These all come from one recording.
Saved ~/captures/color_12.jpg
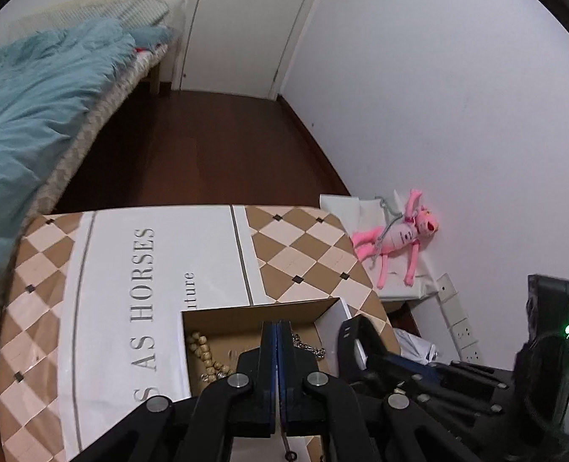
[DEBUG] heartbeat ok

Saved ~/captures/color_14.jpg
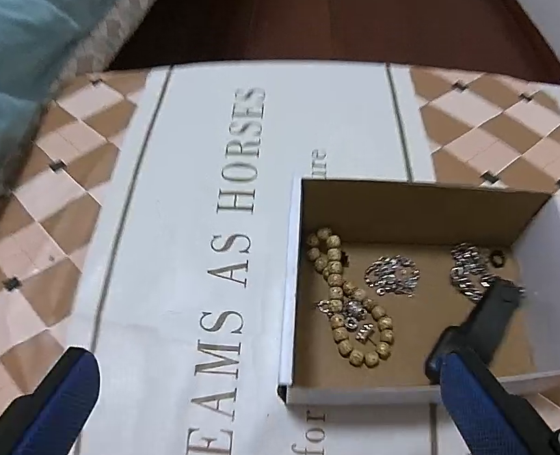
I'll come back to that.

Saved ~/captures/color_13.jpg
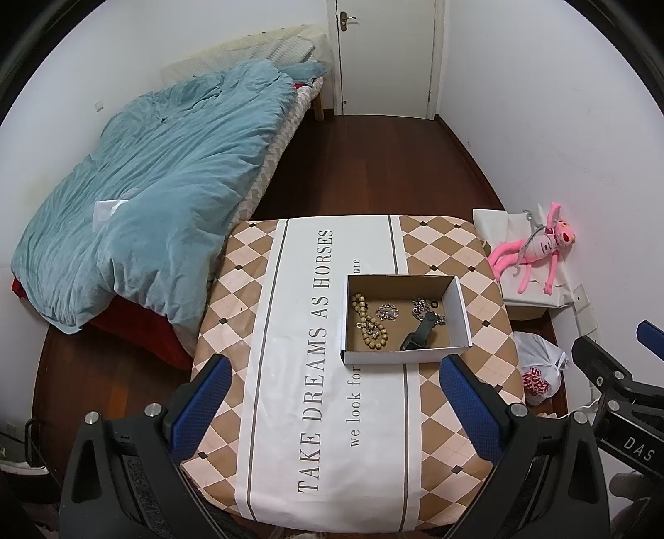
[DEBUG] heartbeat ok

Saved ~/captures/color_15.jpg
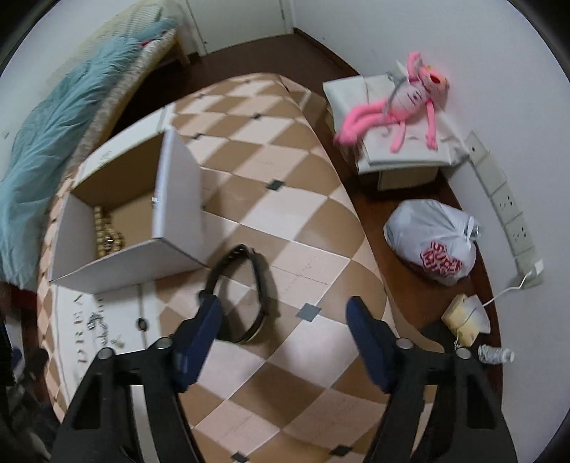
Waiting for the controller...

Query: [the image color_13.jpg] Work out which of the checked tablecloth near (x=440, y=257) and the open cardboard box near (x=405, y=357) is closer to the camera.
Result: The open cardboard box.
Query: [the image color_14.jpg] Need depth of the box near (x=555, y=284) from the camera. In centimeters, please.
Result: 22 cm.
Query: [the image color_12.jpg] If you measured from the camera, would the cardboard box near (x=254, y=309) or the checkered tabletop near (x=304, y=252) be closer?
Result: The cardboard box.
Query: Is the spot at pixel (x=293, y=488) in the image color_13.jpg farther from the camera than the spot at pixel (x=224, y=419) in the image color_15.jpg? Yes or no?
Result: Yes.
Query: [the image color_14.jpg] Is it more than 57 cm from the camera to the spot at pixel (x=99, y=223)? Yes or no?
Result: No.
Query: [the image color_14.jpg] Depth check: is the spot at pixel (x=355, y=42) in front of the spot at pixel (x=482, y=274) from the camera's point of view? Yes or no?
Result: No.
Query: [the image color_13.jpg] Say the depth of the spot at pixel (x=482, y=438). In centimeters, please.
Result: 7 cm.
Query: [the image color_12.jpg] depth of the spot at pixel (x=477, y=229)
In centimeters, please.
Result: 63 cm.
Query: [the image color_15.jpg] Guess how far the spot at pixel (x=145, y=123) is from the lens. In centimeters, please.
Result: 30 cm.
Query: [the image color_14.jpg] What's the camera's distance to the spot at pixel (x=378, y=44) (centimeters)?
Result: 114 cm.
